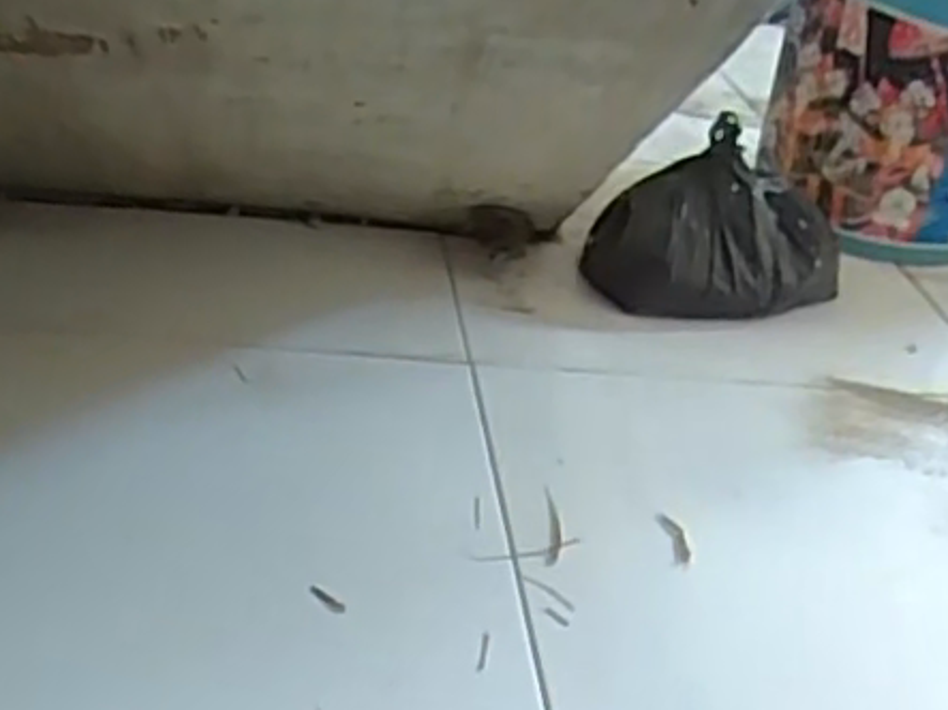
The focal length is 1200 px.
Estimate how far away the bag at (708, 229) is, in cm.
118.9
